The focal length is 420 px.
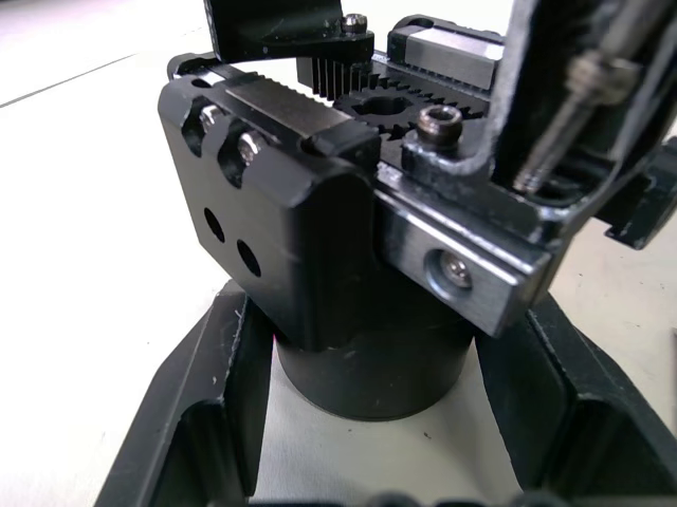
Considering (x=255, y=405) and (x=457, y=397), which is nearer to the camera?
(x=255, y=405)

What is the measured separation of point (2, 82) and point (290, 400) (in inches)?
9.66

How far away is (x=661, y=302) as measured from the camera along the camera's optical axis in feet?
0.36

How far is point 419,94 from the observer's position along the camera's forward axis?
67 millimetres

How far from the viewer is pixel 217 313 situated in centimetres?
6.8

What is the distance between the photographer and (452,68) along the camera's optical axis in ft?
0.23

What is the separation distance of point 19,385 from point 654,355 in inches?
6.01

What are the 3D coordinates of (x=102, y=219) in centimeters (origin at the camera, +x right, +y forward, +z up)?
(-7.9, 13.7, 1.0)

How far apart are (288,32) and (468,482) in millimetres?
90

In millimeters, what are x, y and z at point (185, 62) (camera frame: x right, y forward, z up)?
(-24, 64, 29)

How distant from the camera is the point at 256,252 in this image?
0.180 feet

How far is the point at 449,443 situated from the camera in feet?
0.28

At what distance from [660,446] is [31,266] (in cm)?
15.2

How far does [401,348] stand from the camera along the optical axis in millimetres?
69

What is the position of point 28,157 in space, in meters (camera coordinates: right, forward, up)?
(-0.126, 0.166, 0.037)

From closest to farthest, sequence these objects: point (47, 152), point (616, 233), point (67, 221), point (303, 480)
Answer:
1. point (616, 233)
2. point (303, 480)
3. point (67, 221)
4. point (47, 152)

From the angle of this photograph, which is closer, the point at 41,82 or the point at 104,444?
the point at 104,444

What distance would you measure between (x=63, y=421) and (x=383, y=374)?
7.2 cm

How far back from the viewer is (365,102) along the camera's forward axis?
0.215ft

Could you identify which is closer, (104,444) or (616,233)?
(616,233)

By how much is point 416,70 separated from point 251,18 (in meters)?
0.03

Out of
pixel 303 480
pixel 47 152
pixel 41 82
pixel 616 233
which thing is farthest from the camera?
pixel 41 82

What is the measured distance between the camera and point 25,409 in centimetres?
9.1
